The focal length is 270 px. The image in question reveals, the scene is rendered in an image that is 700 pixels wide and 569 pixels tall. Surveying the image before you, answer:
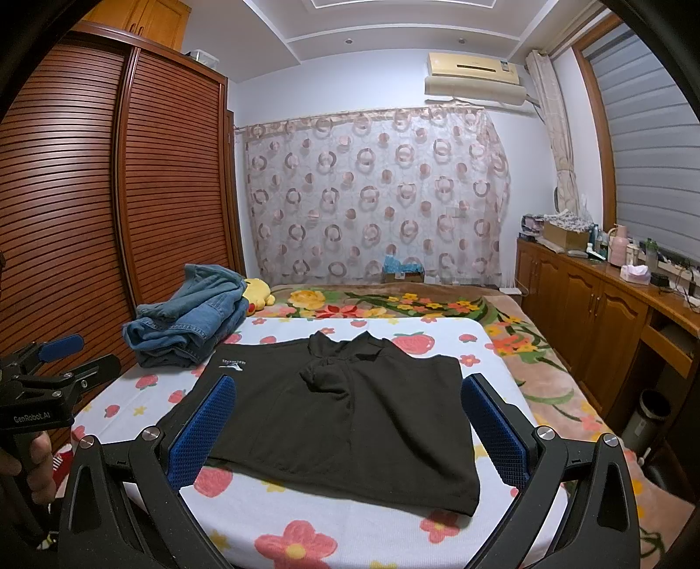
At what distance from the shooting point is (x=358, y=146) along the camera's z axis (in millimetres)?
1441

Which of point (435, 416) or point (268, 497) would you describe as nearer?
point (268, 497)

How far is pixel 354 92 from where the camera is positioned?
1.317 metres

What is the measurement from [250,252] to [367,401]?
1.764 metres

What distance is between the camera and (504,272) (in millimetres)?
1519

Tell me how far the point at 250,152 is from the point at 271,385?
1.734m

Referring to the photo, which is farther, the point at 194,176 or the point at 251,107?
the point at 251,107

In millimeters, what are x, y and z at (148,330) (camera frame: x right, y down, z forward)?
(-293, 44, 322)

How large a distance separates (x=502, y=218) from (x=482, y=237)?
7.03 inches

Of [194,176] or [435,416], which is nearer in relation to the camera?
[435,416]

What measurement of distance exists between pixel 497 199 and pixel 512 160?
0.279 meters

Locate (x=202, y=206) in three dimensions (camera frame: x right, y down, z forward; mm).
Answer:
(-591, -370, 939)

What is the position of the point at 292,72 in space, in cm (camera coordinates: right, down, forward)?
(-37.9, -145.2, 130.2)

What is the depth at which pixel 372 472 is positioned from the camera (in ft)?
0.589

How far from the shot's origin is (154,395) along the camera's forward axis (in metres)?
0.270

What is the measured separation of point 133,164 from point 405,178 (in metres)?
1.344

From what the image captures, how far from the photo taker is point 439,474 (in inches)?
6.68

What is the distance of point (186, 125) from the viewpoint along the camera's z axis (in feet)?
2.454

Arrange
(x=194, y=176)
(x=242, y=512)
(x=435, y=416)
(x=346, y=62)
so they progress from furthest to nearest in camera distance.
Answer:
(x=346, y=62) > (x=194, y=176) > (x=435, y=416) > (x=242, y=512)

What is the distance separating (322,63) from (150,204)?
1.400 meters

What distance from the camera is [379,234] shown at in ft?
5.244

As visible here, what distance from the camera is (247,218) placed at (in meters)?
1.713

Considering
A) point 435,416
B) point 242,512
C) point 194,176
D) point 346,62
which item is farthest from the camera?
point 346,62
